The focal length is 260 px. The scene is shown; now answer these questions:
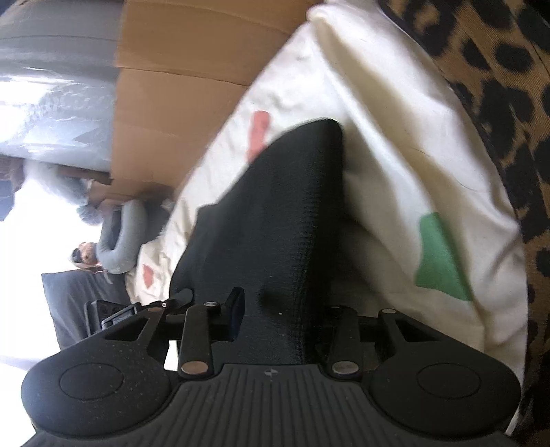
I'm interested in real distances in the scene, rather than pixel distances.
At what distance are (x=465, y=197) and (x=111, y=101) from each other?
0.59m

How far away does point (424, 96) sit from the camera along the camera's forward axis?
0.10 metres

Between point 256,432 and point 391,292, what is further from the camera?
point 391,292

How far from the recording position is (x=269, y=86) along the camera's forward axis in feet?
0.85

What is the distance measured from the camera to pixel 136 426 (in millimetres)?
34

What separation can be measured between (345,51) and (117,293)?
37.20 inches

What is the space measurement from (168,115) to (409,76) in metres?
0.43

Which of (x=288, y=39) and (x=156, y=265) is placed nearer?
(x=288, y=39)

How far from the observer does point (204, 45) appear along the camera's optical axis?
0.804 ft

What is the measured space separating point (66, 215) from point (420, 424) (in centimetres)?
107.5

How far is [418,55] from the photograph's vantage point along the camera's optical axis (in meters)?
0.10

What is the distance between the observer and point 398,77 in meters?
0.11

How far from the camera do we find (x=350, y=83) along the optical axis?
13.7 centimetres

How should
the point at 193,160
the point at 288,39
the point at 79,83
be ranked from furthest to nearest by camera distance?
the point at 193,160 → the point at 79,83 → the point at 288,39

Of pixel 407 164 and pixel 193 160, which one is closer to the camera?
pixel 407 164

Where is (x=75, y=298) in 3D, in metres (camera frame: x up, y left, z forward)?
(-0.233, 0.738, 0.724)

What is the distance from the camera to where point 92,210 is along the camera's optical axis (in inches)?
30.53

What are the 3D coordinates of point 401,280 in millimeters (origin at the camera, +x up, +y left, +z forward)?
(-23, -64, 117)

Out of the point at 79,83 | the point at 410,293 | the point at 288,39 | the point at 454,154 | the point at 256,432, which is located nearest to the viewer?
the point at 256,432

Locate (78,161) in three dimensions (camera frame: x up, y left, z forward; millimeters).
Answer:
(228, 602, 599)

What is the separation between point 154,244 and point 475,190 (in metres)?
0.73

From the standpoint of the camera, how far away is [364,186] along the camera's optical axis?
14.0 centimetres

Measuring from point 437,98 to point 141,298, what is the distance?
845 millimetres
